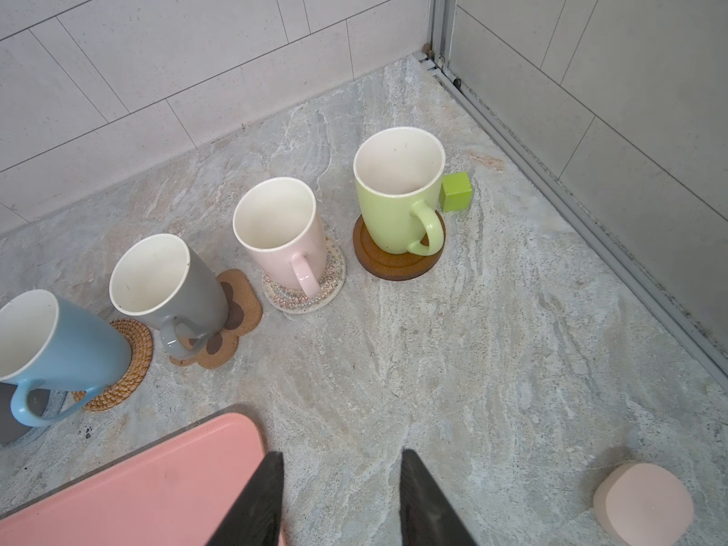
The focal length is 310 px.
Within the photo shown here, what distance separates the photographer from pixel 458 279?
0.355 m

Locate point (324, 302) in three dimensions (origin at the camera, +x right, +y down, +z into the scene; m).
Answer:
(-0.048, 0.033, 0.352)

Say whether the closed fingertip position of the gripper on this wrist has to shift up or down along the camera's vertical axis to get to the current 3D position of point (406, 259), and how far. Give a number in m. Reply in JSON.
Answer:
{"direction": "up", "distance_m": 0.069}

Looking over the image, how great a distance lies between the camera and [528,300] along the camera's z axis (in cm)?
33.5

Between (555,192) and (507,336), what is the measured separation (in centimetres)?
23.1

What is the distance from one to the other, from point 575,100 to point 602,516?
1.303 feet

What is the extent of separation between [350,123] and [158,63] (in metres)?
0.292

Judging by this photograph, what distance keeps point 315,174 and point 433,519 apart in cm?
43.9

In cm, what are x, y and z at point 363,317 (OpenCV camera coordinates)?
(-0.3, 4.8, 34.5)

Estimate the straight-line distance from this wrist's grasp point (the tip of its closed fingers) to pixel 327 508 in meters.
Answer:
0.224

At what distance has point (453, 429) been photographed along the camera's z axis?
0.937ft

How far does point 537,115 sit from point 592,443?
1.249ft

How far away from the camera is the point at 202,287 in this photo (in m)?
0.287

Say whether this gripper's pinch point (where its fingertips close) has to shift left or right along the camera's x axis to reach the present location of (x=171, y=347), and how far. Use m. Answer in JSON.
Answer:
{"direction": "left", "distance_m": 0.163}

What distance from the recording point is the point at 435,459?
10.84 inches

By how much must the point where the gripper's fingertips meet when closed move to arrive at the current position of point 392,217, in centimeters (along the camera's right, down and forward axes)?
(3.4, -10.4, 20.5)

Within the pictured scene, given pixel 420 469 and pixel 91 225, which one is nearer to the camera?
pixel 420 469

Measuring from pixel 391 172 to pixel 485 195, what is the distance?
138mm

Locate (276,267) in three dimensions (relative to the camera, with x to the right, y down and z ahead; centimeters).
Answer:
(-8.6, -0.4, 28.9)

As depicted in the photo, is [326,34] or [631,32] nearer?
[631,32]

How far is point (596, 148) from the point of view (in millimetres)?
393

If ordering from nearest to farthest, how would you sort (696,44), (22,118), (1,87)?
(696,44)
(1,87)
(22,118)

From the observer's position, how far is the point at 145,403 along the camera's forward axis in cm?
32.4

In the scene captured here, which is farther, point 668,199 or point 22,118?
point 22,118

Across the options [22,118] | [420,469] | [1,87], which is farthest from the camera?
[22,118]

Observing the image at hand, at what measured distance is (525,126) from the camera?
477mm

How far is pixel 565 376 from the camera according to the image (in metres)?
0.299
